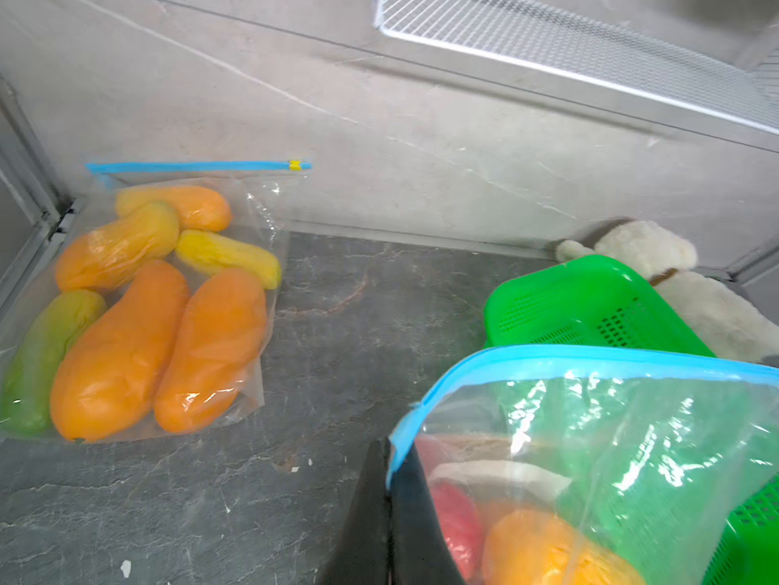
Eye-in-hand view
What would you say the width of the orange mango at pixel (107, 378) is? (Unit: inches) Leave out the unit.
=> 2.9
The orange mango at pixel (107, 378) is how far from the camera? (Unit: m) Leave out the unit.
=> 0.254
